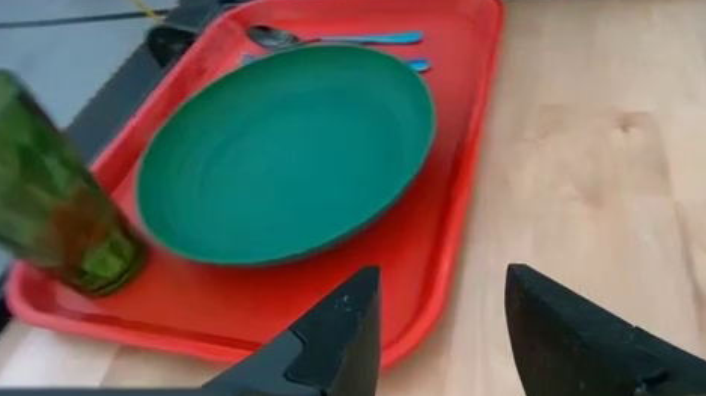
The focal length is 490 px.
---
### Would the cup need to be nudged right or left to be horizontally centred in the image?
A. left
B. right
B

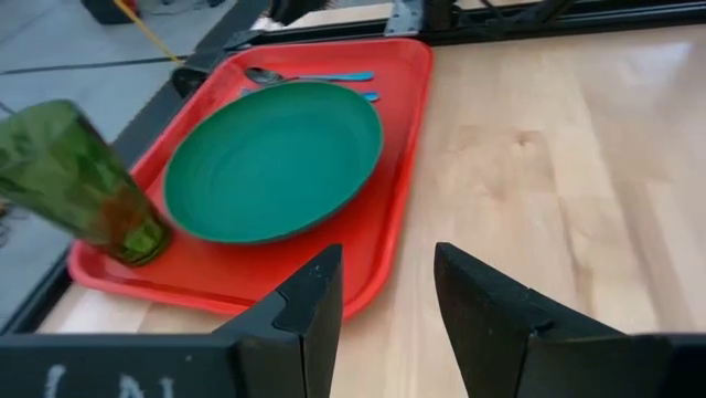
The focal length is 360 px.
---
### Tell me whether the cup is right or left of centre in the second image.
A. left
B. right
A

